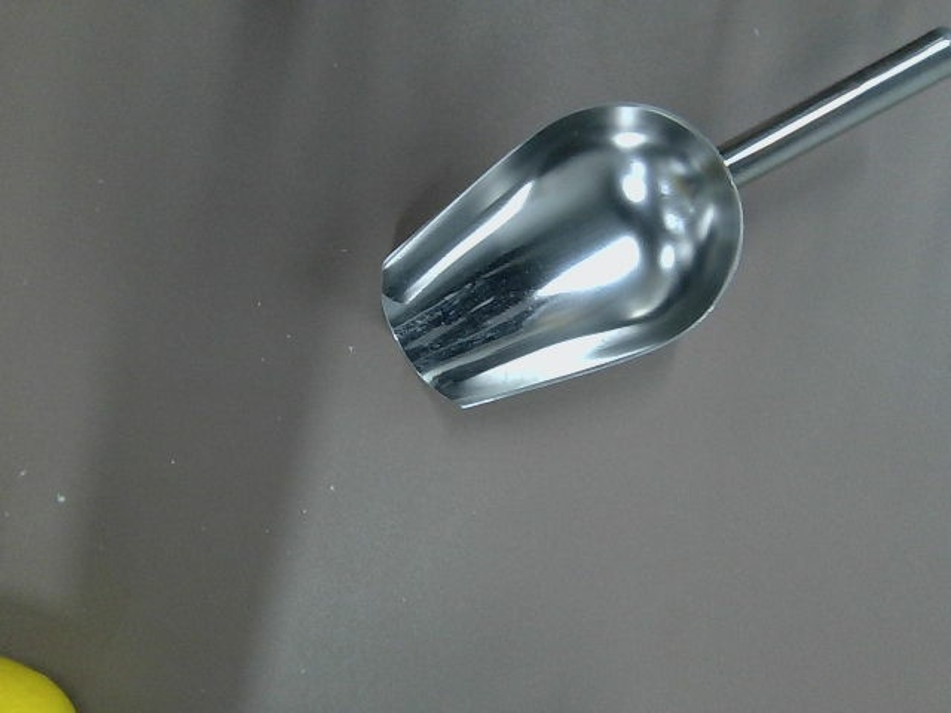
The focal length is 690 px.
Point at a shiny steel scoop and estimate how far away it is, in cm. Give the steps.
Position in the image: (572, 253)
Edge pixels: (615, 106), (733, 272)
Span in pixels = sqrt((733 - 615)^2 + (272 - 106)^2) = 204 px
Real span: about 7.7 cm
Depth = focal length * real span / span in pixels = 690 * 7.7 / 204 = 26.0 cm
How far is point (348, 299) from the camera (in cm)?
29.9
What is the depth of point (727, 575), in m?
0.318
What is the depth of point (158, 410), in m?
0.299
